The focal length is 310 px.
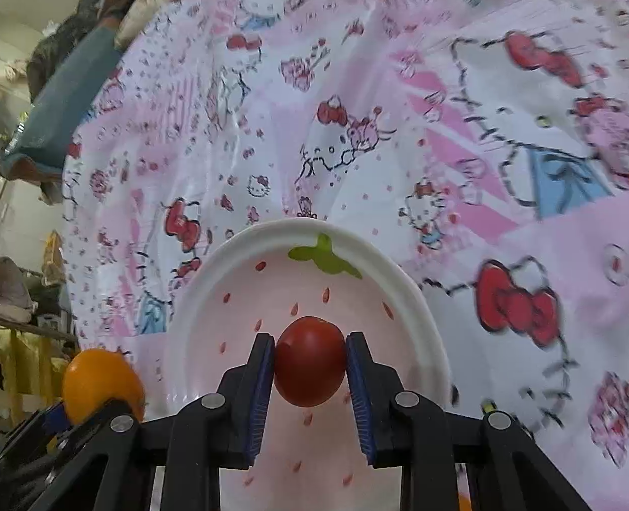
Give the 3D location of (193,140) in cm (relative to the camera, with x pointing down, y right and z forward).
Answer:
(-12.4, -12.9, 29.8)

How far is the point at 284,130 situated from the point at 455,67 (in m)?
0.136

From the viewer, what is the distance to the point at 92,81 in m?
0.403

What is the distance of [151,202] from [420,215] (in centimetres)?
27.6

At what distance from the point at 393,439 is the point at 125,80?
20.79 inches

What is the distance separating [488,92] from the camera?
0.145 meters

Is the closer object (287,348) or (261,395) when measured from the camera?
(261,395)

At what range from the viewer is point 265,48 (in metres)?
0.267

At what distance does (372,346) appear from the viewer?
6.20 inches

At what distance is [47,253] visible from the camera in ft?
4.864

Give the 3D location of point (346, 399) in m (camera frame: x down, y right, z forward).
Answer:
(0.080, 0.018, 0.159)

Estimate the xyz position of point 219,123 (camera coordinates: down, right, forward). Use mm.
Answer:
(-127, -90, 269)

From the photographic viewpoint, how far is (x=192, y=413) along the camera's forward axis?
6.8 cm

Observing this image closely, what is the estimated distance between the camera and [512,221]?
0.126m

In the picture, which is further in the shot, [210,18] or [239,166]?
[210,18]

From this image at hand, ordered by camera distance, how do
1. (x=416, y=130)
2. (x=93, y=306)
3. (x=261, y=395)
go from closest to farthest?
(x=261, y=395) < (x=416, y=130) < (x=93, y=306)

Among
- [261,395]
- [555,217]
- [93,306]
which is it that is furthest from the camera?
[93,306]

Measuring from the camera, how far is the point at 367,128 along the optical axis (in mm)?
192

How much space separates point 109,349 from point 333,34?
1.258ft

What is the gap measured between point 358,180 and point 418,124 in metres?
0.052

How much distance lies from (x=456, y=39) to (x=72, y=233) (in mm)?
497

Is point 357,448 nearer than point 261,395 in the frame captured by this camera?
No

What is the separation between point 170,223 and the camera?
0.892 ft
